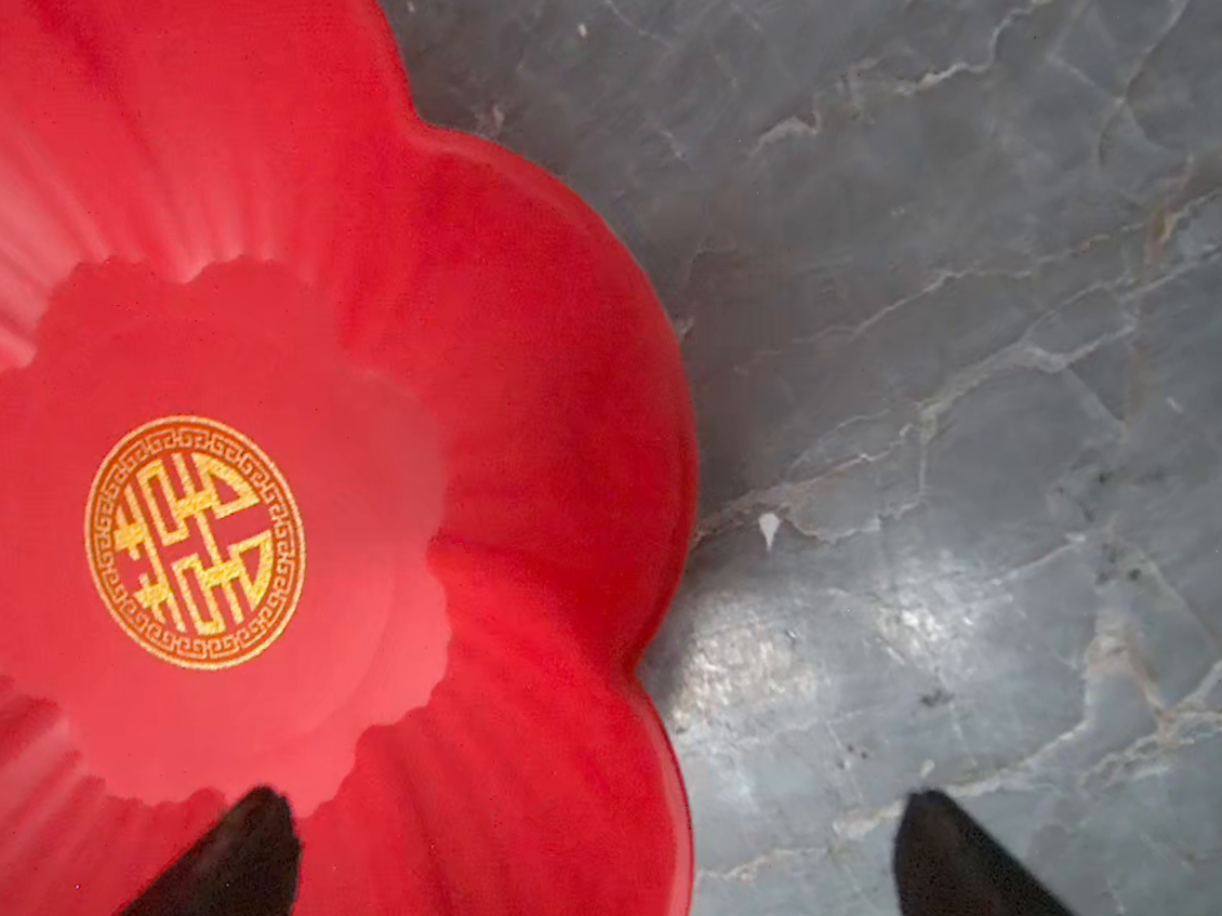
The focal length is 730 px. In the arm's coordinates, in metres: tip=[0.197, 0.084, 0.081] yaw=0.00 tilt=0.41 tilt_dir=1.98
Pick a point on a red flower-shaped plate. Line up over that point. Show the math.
Red flower-shaped plate: pixel (150, 425)
Where the gripper would land: (650, 608)
Offset right in the picture ≈ -0.121 m
Offset up in the picture ≈ 0.038 m
Picture right, in the arm's axes = (cos(yaw), sin(yaw)) = (cos(0.00), sin(0.00)) = (1.000, 0.000)
Picture up, in the arm's axes = (-sin(yaw), cos(yaw)) = (0.000, 1.000)
Move = offset right × picture right + offset up × picture up = -0.121 × (1.000, 0.000) + 0.038 × (0.000, 1.000) = (-0.121, 0.038) m
New position = tip + move = (0.197, 0.084) + (-0.121, 0.038) = (0.076, 0.122) m
Distance to move = √((-0.121)² + 0.038²) = 0.127 m
Lined up already (within 0.02 m)? 0.127 ≥ 0.02, so no
